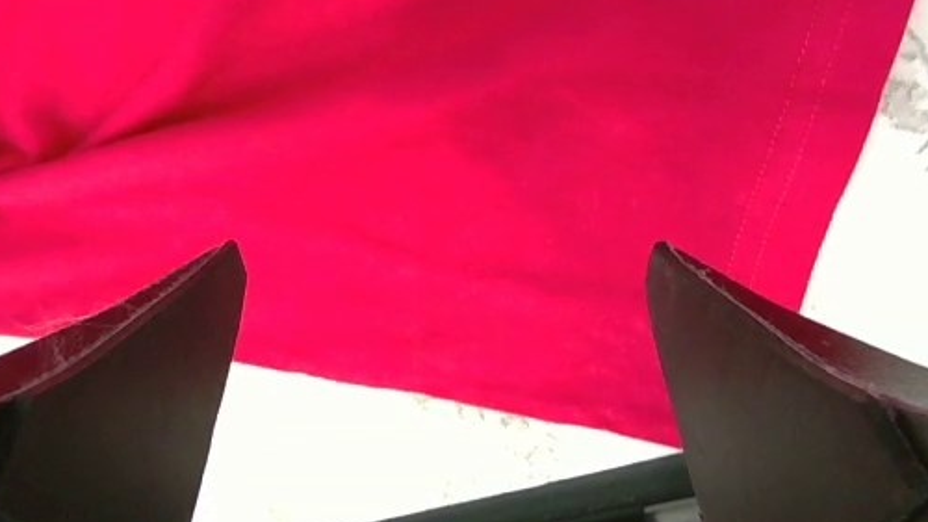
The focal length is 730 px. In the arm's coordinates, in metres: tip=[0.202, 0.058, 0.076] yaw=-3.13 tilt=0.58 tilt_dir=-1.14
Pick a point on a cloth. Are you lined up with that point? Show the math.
Cloth: at (448, 13)
Going straight down, the gripper lands at: (501, 163)
Error right in the picture ≈ -0.015 m
Error up in the picture ≈ 0.042 m
Picture right, in the arm's axes = (cos(yaw), sin(yaw)) = (cos(-3.13), sin(-3.13)) = (-1.000, -0.012)
Picture up, in the arm's axes = (-sin(yaw), cos(yaw)) = (0.012, -1.000)
Move = error right * picture right + error up * picture up = -0.015 * (-1.000, -0.012) + 0.042 * (0.012, -1.000) = (0.016, -0.042) m
New position = tip + move = (0.202, 0.058) + (0.016, -0.042) = (0.218, 0.016) m
Length of the move = sqrt(0.016^2 + (-0.042)^2) = 0.045 m
Lined up (within 0.02 m)? 0.045 >= 0.02, so no
